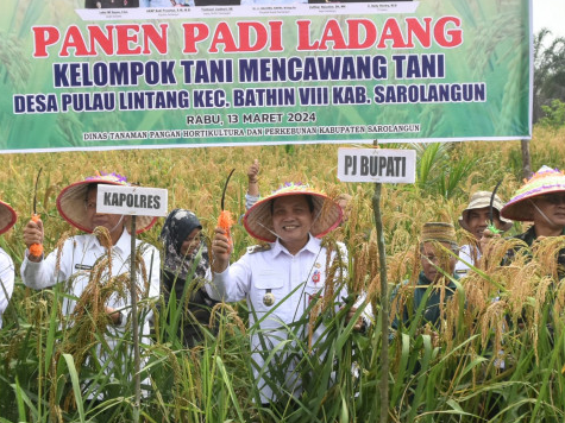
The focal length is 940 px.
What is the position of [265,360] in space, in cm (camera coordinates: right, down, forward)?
(-5, 48, 305)

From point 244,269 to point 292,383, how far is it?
1.09 meters

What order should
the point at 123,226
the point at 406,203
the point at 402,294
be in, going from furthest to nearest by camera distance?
the point at 406,203 > the point at 123,226 > the point at 402,294

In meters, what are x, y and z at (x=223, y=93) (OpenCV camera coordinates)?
(-0.42, -0.84, 6.58)

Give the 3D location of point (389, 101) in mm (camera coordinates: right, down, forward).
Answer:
(764, -786, 6617)

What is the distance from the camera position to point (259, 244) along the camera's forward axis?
15.6 feet

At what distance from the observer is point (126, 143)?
21.6ft

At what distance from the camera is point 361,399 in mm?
2998

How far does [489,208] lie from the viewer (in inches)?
194

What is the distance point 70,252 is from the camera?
415cm

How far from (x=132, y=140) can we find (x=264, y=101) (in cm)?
97

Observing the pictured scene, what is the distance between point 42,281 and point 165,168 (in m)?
5.41

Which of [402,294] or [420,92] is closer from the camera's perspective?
[402,294]

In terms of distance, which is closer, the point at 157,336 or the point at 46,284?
the point at 157,336

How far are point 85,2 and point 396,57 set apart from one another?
7.32 ft

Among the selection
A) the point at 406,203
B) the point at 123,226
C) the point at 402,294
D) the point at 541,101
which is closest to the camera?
the point at 402,294

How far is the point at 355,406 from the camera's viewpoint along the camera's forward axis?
2993 mm

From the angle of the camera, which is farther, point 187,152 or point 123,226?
point 187,152

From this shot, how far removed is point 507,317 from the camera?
326cm

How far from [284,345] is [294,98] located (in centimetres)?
373

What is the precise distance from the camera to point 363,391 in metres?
2.99

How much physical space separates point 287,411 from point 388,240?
1.12m

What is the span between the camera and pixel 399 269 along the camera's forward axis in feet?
9.91
